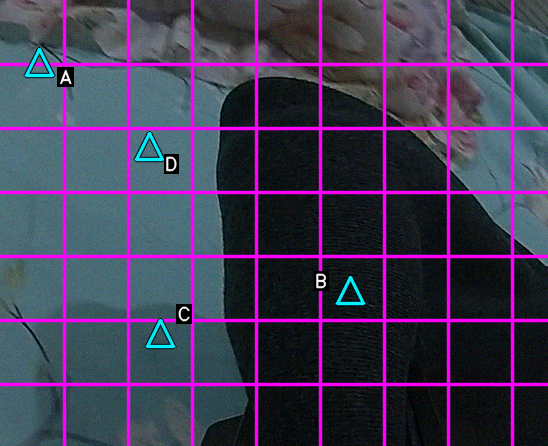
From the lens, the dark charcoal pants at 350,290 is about 104 millimetres away.
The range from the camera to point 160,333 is 219 millimetres.
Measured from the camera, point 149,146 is 278 millimetres away.
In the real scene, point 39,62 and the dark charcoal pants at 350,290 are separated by 261 millimetres, point to point.
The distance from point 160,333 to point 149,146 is 111 millimetres.
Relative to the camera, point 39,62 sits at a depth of 274 millimetres.
